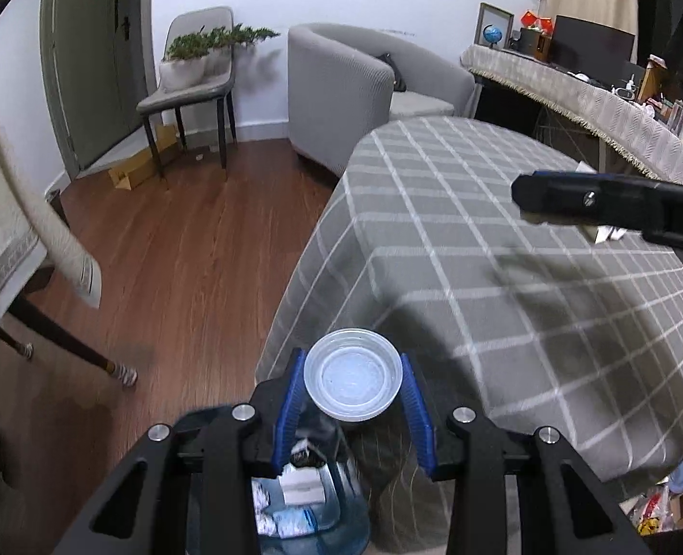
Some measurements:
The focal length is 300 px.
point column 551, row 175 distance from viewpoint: 3.9in
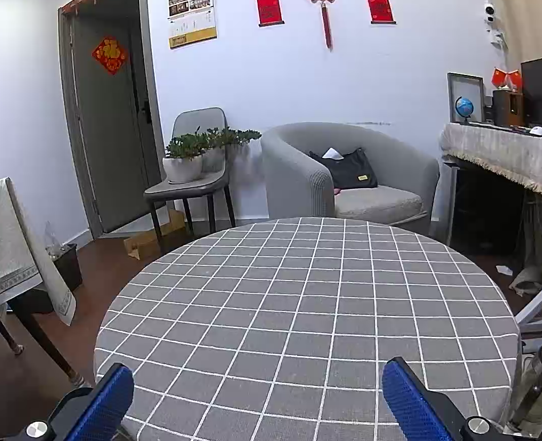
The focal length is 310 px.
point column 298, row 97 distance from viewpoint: 67.1in
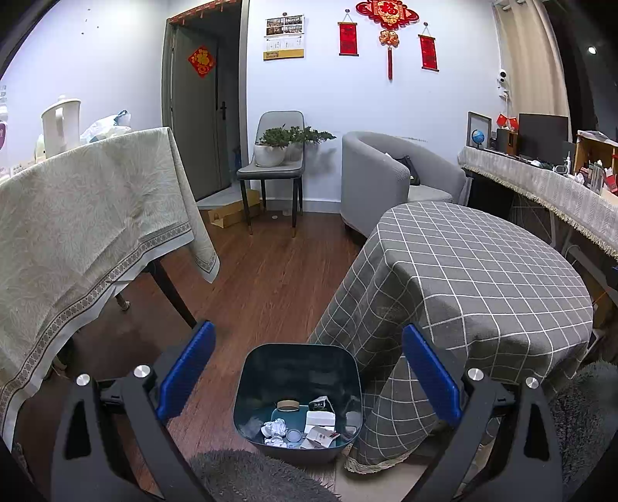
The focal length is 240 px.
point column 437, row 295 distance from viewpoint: 9.4in
